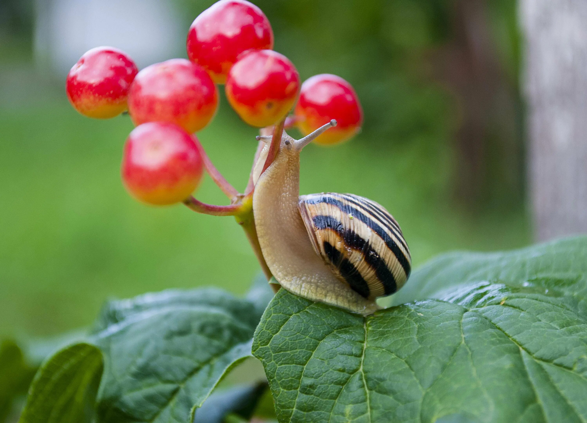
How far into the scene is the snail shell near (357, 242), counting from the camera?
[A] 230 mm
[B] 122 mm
B
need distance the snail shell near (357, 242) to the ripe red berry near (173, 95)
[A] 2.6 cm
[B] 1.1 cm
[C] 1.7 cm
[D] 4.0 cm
D
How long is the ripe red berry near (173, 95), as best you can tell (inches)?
0.5 in
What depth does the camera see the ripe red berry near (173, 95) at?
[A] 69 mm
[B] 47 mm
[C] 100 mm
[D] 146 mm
C
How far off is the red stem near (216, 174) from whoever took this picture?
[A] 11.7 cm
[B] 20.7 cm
A
